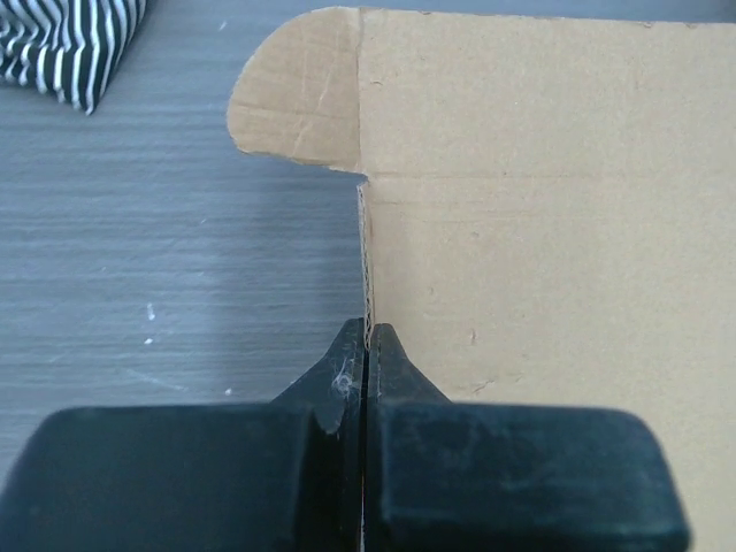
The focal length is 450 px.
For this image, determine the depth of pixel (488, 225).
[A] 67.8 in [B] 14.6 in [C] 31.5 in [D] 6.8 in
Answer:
[D]
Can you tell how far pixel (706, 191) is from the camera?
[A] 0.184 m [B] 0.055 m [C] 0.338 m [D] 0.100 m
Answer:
[A]
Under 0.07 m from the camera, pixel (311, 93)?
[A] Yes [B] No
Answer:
[B]
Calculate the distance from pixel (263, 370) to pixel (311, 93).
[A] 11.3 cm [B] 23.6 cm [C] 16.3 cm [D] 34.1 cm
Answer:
[C]
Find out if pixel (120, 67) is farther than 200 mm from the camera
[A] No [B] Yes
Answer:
[B]
